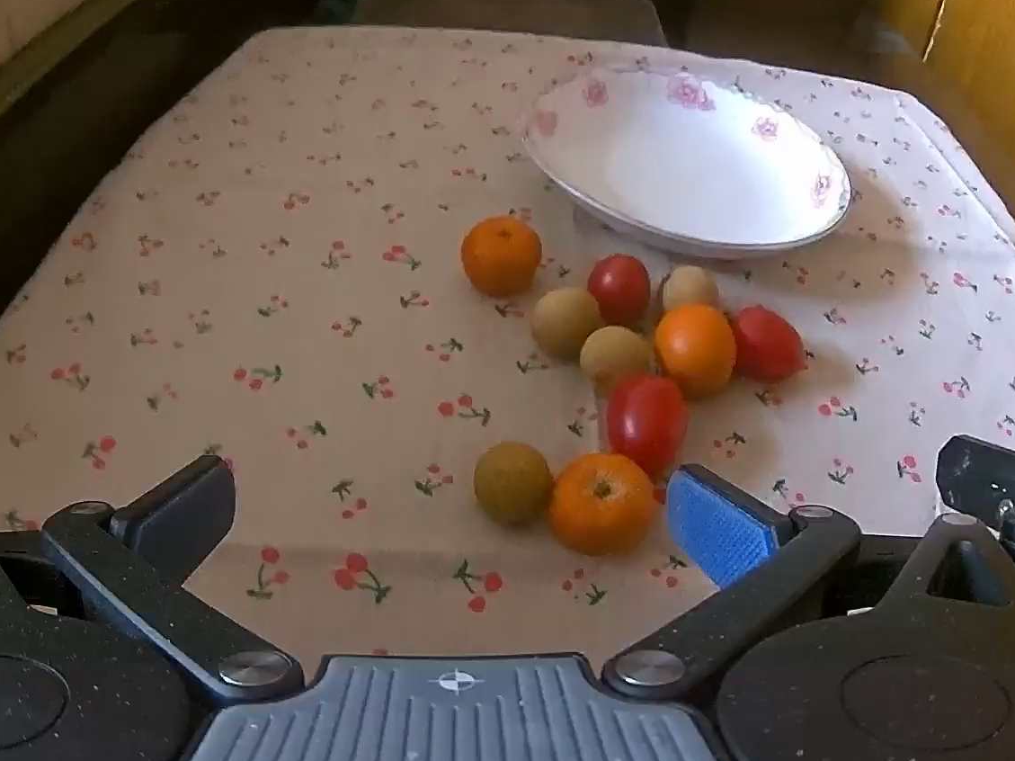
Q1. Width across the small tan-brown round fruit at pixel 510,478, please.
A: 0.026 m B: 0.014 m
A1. A: 0.026 m

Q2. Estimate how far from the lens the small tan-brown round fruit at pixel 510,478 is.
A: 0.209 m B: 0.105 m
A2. A: 0.209 m

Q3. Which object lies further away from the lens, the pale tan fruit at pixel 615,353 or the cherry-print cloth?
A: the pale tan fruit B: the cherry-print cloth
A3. B: the cherry-print cloth

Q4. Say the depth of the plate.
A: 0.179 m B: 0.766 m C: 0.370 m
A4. C: 0.370 m

